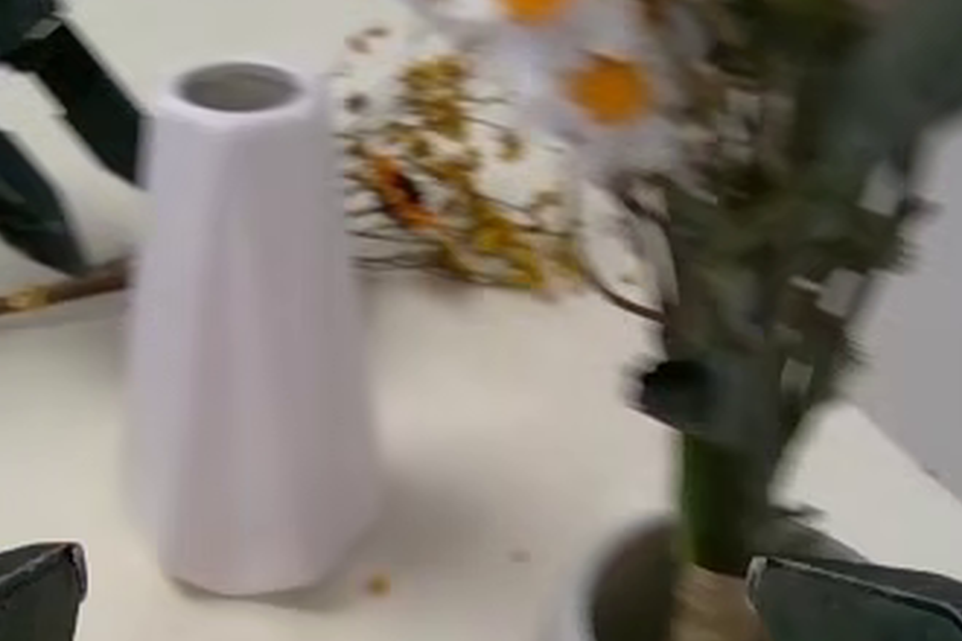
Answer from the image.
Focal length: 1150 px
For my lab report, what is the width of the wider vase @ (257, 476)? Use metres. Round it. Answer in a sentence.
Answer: The real width of the wider vase @ (257, 476) is roughly 0.06 metres.
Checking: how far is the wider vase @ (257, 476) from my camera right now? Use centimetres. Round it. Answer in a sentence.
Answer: The distance between the lens and the wider vase @ (257, 476) is 32 centimetres.
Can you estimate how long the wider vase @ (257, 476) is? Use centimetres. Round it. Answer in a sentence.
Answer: The length of the wider vase @ (257, 476) is about 15 centimetres.
